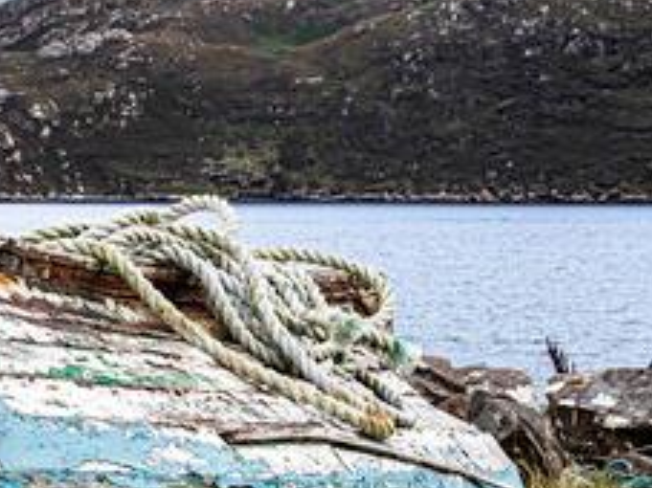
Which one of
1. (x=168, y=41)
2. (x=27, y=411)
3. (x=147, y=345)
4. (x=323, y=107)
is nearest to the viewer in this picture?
(x=27, y=411)

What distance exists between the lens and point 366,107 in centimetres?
1021

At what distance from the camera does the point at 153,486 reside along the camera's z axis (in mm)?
4179

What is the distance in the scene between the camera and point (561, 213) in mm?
10483

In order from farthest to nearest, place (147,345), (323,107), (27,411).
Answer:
(323,107) → (147,345) → (27,411)

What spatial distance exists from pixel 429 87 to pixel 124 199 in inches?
77.4

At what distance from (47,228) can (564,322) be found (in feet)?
33.2

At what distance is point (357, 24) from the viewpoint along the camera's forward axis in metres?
8.29

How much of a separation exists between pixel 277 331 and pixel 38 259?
863 millimetres

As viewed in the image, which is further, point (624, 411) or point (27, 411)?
point (624, 411)

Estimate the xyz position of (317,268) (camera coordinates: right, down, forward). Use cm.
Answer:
(-4, 11, 676)

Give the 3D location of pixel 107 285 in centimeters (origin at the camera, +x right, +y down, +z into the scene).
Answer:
(-75, 14, 529)

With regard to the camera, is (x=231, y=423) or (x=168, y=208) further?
(x=168, y=208)

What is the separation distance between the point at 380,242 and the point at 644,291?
426cm

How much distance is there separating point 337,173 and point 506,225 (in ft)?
6.05

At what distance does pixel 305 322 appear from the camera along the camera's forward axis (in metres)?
5.69

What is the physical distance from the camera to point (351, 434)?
498cm

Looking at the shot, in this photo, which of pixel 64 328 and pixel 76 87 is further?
pixel 76 87

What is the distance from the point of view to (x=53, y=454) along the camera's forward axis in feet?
13.4

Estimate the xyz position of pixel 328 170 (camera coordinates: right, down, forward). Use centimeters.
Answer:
(1, -50, 1068)

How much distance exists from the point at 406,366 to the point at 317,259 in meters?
0.65

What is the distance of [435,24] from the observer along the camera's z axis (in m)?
8.90

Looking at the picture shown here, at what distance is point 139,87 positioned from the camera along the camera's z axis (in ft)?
32.6
